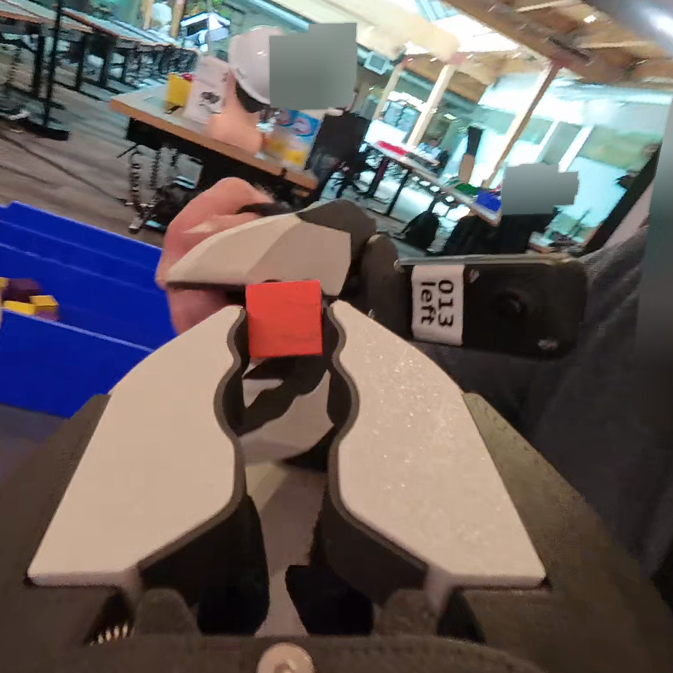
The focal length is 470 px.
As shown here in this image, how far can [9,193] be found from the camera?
2388 mm

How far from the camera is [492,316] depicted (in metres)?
0.23

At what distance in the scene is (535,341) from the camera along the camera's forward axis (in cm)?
21.5

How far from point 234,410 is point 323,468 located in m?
0.41

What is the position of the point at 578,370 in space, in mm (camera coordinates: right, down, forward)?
(177, 27, 372)

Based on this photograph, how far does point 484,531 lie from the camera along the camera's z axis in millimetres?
69

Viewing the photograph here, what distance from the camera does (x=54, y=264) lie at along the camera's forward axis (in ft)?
1.66

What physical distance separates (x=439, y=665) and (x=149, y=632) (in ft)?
0.11

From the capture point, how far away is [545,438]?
0.38 m

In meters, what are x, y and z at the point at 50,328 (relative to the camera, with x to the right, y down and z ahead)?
(-0.217, -0.005, 0.338)

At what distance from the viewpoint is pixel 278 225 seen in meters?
0.16

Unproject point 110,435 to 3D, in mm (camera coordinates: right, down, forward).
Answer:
(-40, 18, 79)

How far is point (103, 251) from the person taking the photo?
0.52 metres

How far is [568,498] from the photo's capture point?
7.6 cm
